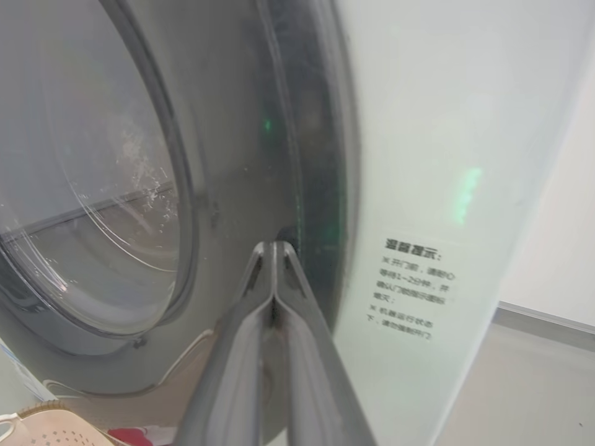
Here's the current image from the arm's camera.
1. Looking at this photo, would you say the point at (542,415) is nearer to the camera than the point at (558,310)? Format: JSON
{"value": true}
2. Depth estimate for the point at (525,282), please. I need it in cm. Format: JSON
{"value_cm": 76.5}
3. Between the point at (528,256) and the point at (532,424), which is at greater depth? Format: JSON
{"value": "point at (528,256)"}
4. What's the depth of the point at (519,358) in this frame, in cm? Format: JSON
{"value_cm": 71.9}
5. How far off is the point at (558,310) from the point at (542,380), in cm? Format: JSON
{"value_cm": 20.4}
